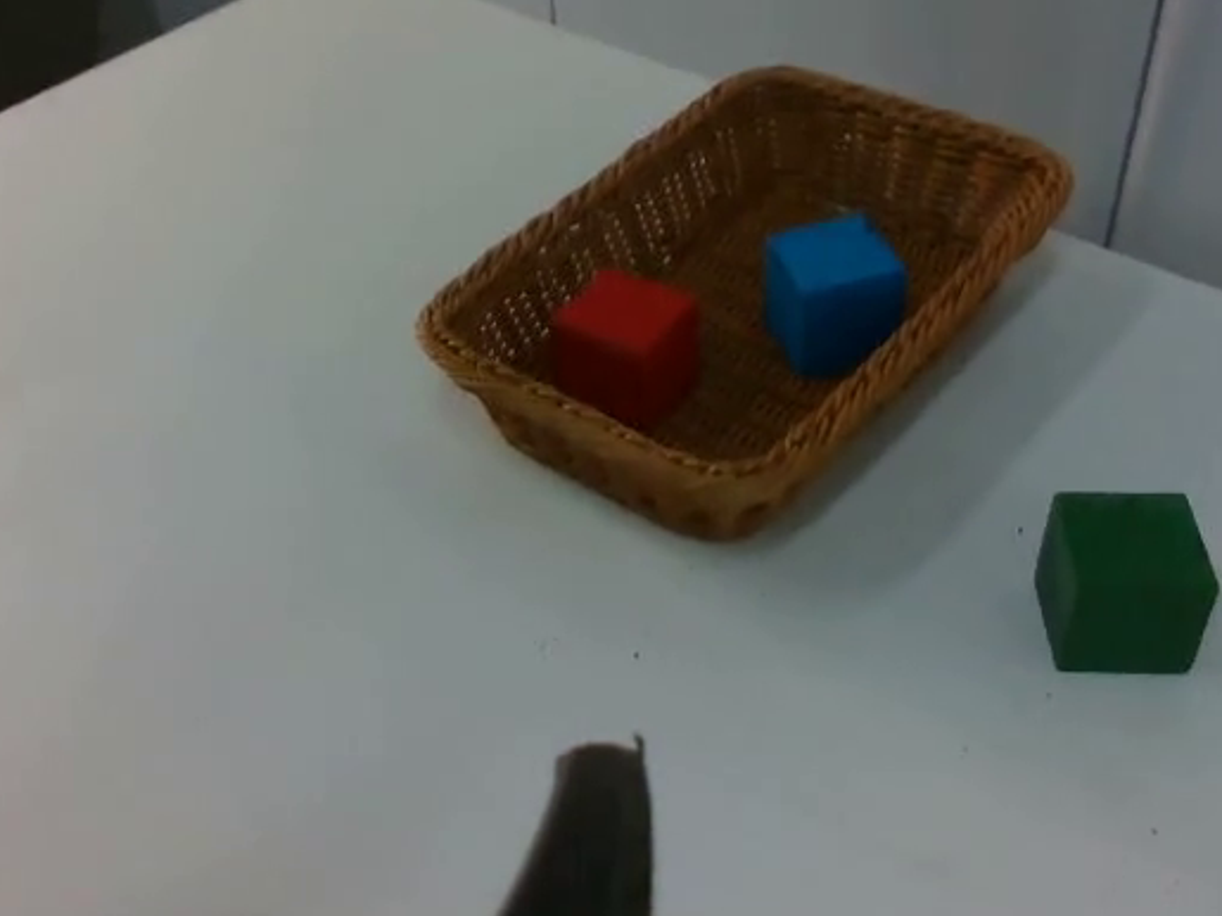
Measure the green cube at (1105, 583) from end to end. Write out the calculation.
Real span ≈ 6.8 cm
Endpoints: (1038, 583), (1218, 583)
Span in the image = 1218 − 1038 = 180 px
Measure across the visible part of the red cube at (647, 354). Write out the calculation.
Real span ≈ 7.1 cm
Endpoints: (561, 311), (695, 378)
Span in the image = √((695 − 561)² + (378 − 311)²) = 150 px
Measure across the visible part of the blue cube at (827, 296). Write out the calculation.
Real span ≈ 6.4 cm
Endpoints: (767, 296), (907, 296)
Span in the image = 907 − 767 = 140 px
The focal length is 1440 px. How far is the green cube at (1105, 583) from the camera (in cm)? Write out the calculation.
Distance = focal length × real span / span in the image = 1440 × 6.8 / 180 = 54.4 cm
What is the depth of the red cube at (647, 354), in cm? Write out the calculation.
Distance = focal length × real span / span in the image = 1440 × 7.1 / 150 = 68.2 cm
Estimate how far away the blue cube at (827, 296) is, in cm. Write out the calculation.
Distance = focal length × real span / span in the image = 1440 × 6.4 / 140 = 65.8 cm
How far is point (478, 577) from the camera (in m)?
0.612
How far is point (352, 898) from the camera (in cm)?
50.4
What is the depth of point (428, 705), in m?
0.564
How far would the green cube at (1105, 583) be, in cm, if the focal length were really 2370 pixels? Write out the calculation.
Distance = focal length × real span / span in the image = 2370 × 6.8 / 180 = 89.5 cm
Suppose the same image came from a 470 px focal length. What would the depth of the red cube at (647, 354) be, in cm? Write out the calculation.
Distance = focal length × real span / span in the image = 470 × 7.1 / 150 = 22.2 cm
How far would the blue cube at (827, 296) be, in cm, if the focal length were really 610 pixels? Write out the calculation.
Distance = focal length × real span / span in the image = 610 × 6.4 / 140 = 27.9 cm
